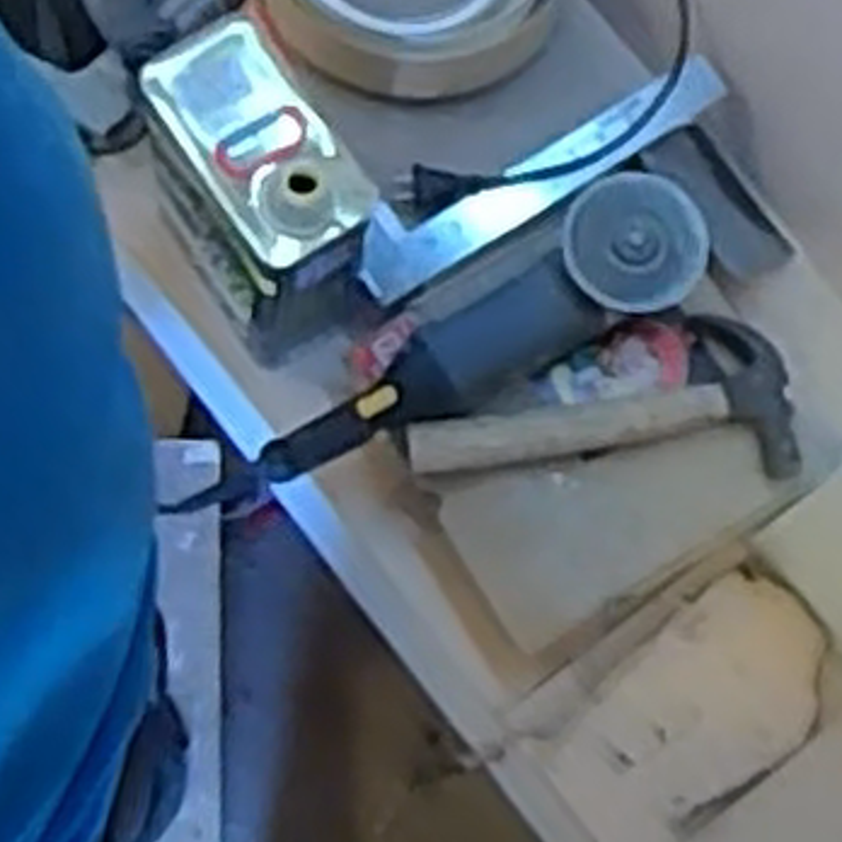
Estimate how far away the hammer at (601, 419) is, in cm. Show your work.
Edges: (404, 431), (796, 433)
Actual size across the view ≈ 28.2 cm
Size in pixels = √((796 - 404)² + (433 - 431)²) = 392 px
Focal length ≈ 1740 px
Distance = focal length · actual size / size in pixels = 1740 · 28.2 / 392 = 125.2 cm
